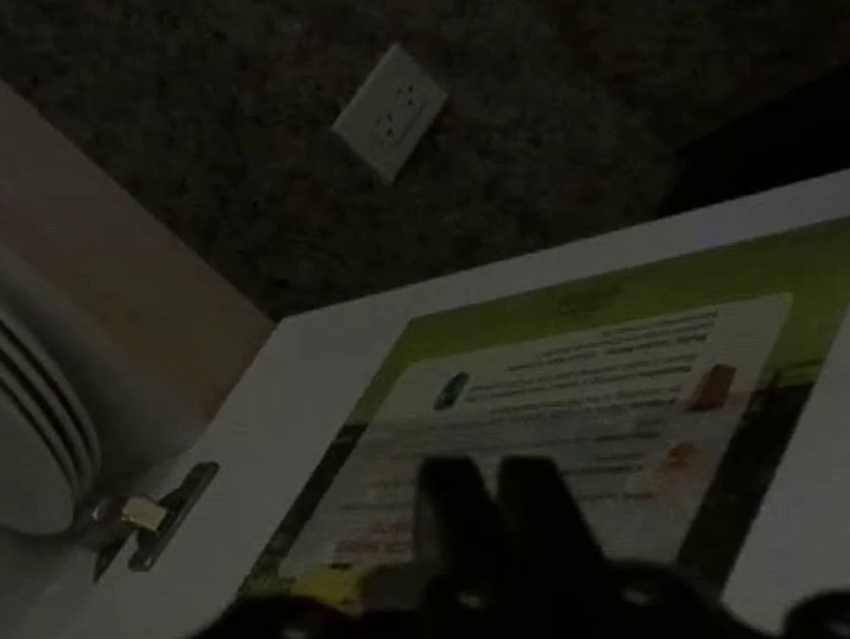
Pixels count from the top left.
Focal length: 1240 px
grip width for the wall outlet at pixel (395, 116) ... 7 cm
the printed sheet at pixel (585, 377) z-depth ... 41 cm
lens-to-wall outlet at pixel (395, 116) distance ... 106 cm
